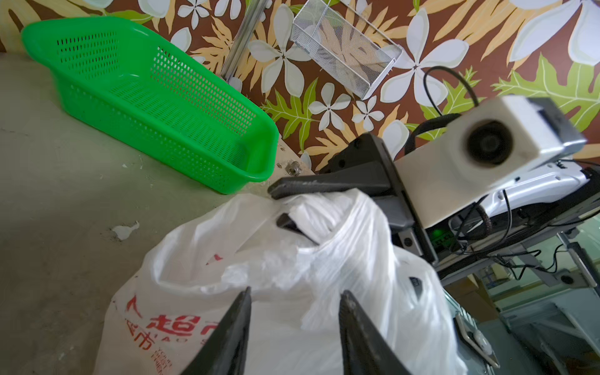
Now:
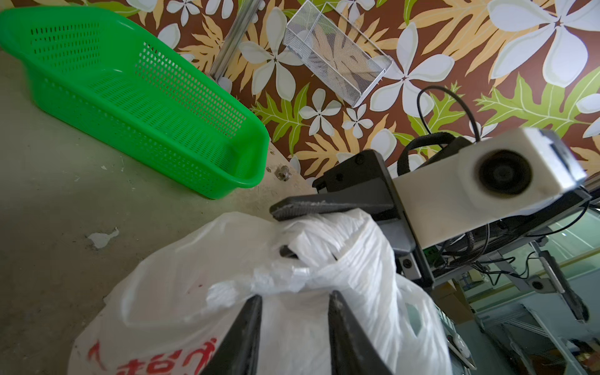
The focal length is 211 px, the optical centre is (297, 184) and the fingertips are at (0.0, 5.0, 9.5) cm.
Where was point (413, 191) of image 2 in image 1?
[412, 172]
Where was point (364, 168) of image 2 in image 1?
[362, 152]
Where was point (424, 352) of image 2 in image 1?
[425, 318]
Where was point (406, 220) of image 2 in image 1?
[404, 199]
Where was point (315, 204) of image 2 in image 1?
[307, 184]
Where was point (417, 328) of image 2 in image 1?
[418, 295]
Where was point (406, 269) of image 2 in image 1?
[407, 247]
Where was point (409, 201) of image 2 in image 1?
[409, 182]
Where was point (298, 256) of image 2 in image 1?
[298, 227]
